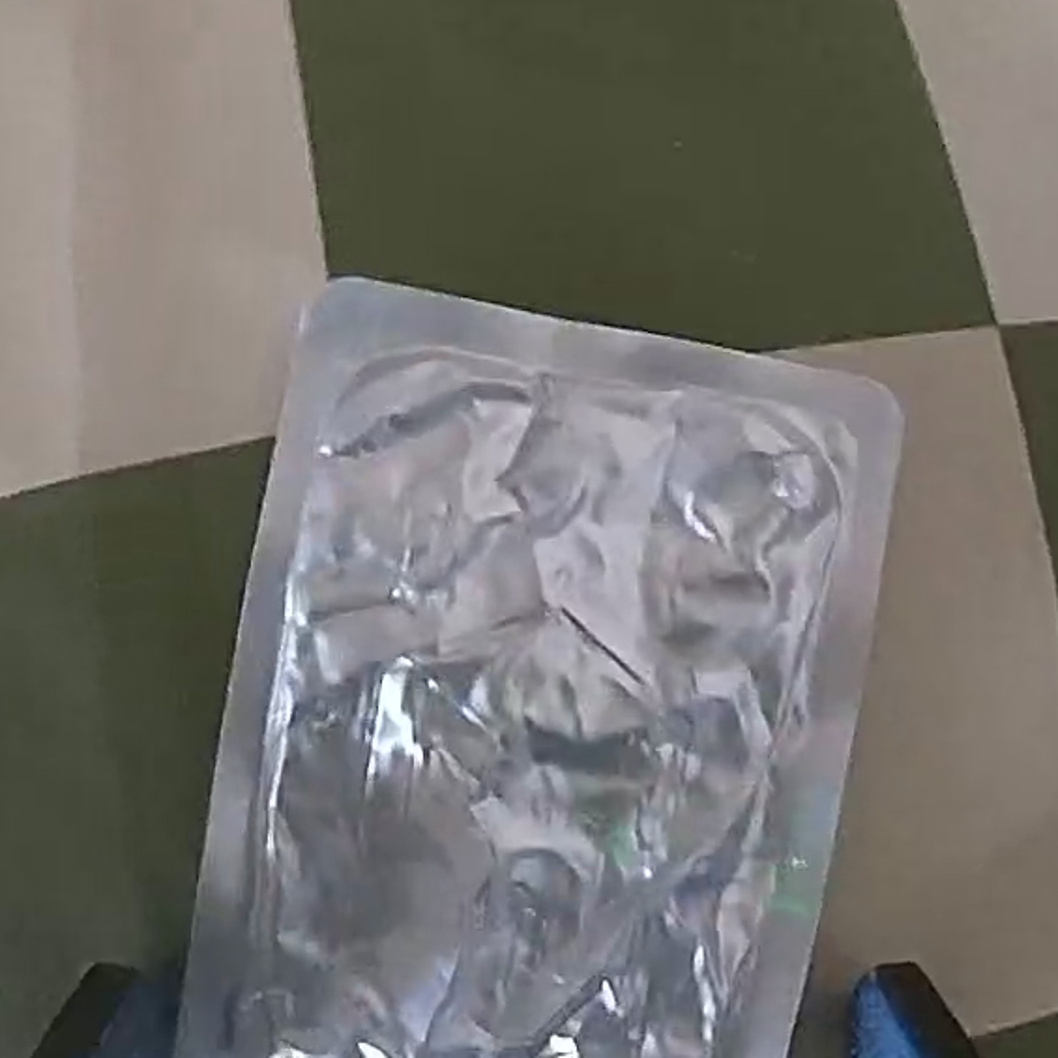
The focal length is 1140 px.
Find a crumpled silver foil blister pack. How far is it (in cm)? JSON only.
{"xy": [519, 811], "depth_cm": 10.7}
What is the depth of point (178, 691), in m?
0.116
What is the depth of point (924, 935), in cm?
11.4
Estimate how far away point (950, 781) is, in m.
0.114
